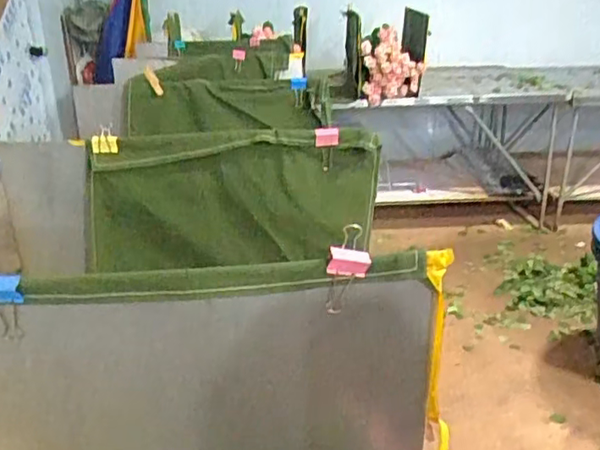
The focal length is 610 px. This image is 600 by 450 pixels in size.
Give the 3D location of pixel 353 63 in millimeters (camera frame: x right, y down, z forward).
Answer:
(217, -660, 2505)

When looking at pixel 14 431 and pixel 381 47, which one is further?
pixel 381 47

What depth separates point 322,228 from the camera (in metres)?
0.89

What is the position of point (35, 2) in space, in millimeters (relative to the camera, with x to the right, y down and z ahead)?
(-1002, -843, 2341)

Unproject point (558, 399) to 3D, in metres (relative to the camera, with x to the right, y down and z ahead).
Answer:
(0.822, 0.554, 1.945)

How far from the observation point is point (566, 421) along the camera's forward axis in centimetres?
185.1

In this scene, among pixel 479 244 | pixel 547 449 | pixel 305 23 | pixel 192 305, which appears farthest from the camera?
pixel 479 244

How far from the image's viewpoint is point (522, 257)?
267.2 centimetres

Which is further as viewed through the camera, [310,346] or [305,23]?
[305,23]

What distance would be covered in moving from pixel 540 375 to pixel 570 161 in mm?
1099

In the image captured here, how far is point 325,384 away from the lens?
22.27 inches

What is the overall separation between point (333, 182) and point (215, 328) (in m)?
0.41

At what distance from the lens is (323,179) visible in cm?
87.5

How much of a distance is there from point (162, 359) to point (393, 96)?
2260 mm

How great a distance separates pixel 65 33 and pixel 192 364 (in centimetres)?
242.3

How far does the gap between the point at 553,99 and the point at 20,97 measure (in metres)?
2.22

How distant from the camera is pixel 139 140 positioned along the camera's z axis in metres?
0.84

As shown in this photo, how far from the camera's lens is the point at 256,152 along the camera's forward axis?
0.83 meters

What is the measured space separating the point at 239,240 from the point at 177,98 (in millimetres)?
344

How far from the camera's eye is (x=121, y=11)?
251.1 cm

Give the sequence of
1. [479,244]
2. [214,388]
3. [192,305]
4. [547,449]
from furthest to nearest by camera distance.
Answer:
1. [479,244]
2. [547,449]
3. [214,388]
4. [192,305]

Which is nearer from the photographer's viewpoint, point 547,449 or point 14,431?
point 14,431

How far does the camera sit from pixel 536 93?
2745 millimetres
